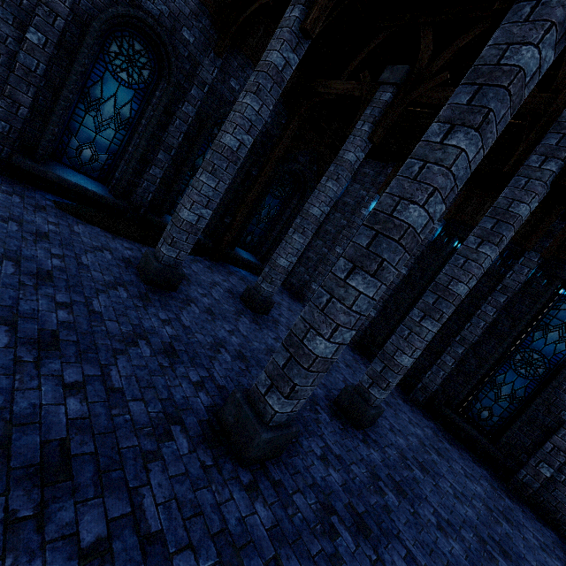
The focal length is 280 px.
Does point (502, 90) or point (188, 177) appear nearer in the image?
point (502, 90)

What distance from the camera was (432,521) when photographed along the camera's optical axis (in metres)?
4.30

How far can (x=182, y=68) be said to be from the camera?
7363 mm

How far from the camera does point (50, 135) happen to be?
6402mm

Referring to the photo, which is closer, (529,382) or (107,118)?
(107,118)

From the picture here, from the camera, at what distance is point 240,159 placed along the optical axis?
18.4 ft

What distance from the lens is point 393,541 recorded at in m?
3.51

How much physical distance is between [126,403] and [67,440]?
2.17 ft

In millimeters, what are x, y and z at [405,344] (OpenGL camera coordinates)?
(2311, -1160, -5340)

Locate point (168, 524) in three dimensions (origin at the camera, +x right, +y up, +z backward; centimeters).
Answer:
(-92, -195, -229)

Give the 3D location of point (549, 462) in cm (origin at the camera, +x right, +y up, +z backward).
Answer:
(662, -445, -703)

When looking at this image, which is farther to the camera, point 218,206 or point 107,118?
point 218,206

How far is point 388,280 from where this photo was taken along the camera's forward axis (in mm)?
3098

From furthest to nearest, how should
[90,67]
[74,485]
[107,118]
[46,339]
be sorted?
[107,118], [90,67], [46,339], [74,485]

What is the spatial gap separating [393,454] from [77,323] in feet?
19.2

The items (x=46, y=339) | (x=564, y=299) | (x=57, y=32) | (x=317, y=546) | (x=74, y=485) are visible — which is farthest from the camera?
(x=564, y=299)

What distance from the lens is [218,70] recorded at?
7848 mm

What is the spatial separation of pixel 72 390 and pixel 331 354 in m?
2.67

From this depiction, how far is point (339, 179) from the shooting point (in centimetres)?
745

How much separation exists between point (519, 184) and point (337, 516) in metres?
5.83

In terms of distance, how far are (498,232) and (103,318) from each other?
6503 mm

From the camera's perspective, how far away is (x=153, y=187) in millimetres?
8336

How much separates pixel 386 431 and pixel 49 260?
723 centimetres
